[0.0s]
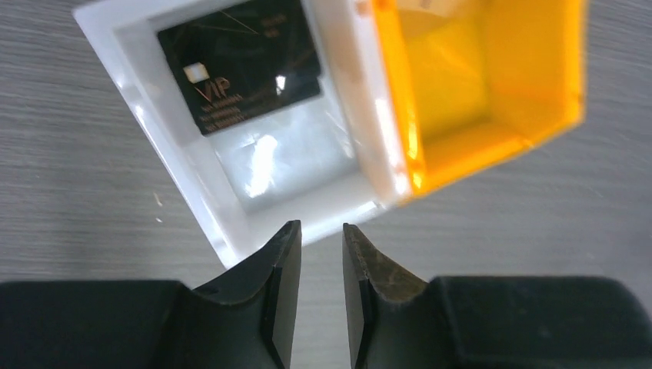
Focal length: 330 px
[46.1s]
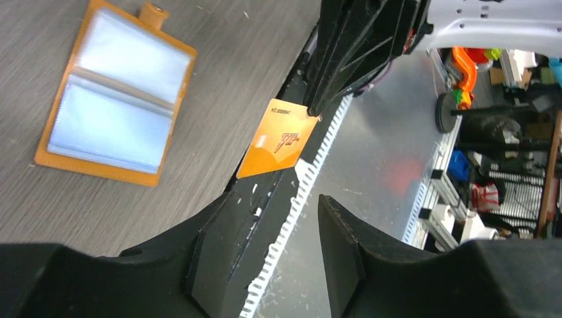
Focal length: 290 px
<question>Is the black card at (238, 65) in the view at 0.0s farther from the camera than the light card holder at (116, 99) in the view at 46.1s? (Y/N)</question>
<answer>N</answer>
